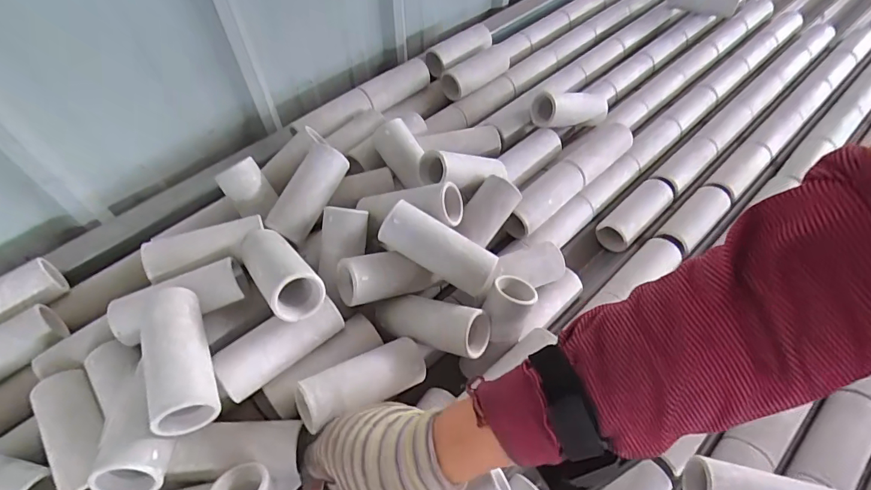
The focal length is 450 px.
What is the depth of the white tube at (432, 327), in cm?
38.6
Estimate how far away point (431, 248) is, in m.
0.365
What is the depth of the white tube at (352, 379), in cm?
35.6
